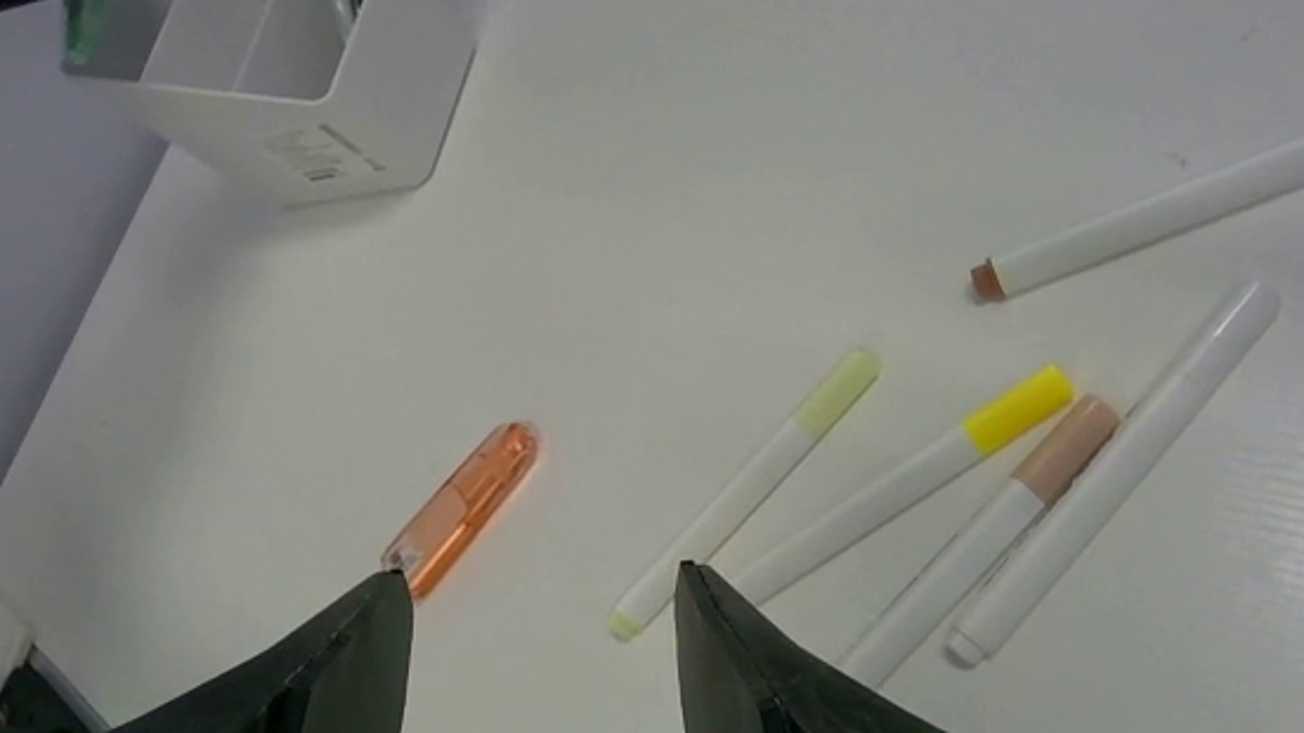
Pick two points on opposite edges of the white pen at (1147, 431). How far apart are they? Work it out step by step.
True size ≈ 12.5 cm
Edge pixels: (956, 661), (1268, 287)
Size in the image = √((1268 - 956)² + (661 - 287)²) = 487 px
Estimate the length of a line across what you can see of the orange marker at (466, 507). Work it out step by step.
True size ≈ 2.4 cm
Edge pixels: (442, 486), (485, 523)
Size in the image = √((485 - 442)² + (523 - 486)²) = 57 px
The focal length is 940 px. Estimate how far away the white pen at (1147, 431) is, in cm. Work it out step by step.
Distance from the camera = focal length × true size / size in the image = 940 × 12.5 / 487 = 24.1 cm
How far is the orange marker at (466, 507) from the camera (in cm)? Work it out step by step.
Distance from the camera = focal length × true size / size in the image = 940 × 2.4 / 57 = 39.6 cm
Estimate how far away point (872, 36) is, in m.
0.344
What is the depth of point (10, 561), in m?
0.616
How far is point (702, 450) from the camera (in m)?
0.326
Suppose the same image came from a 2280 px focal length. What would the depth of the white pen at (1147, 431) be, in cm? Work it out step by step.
Distance from the camera = focal length × true size / size in the image = 2280 × 12.5 / 487 = 58.5 cm
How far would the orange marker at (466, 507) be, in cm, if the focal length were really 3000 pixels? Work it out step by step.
Distance from the camera = focal length × true size / size in the image = 3000 × 2.4 / 57 = 126.3 cm
